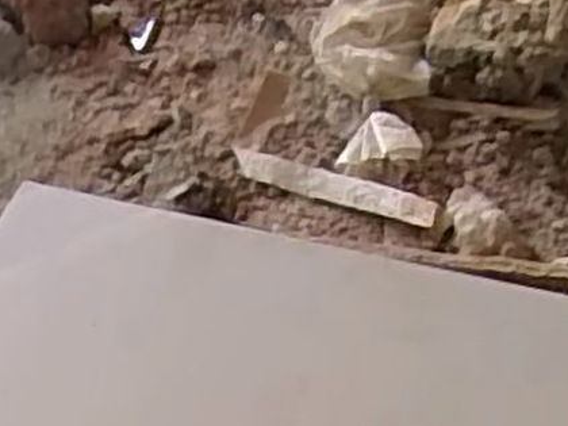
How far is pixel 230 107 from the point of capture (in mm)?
597

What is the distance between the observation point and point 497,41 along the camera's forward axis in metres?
0.553

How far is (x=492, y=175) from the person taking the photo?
54.0cm

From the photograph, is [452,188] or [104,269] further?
[452,188]

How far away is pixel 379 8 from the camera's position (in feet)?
2.008

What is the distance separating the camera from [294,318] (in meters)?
0.436

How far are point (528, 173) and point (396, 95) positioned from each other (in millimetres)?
81

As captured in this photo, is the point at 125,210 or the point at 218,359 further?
the point at 125,210

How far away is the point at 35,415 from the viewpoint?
0.433 metres

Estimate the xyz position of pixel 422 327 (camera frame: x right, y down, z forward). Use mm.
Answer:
(56, 46, 422)

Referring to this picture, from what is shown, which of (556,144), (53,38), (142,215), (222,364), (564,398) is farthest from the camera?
(53,38)

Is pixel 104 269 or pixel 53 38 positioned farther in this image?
pixel 53 38

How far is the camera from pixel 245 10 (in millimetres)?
649

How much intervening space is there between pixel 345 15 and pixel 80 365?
26.7 centimetres

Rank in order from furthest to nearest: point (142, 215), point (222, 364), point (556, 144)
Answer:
point (556, 144) → point (142, 215) → point (222, 364)

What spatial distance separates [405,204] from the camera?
0.513 meters

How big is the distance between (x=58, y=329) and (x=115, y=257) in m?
0.041

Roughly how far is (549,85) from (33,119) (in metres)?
0.292

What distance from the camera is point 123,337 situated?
0.450 meters

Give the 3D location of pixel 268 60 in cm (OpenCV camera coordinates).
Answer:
(-0.9, -9.0, 62.1)

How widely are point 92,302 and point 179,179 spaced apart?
4.65 inches

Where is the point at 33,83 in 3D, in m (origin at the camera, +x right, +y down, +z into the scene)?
(-0.150, -0.078, 0.635)
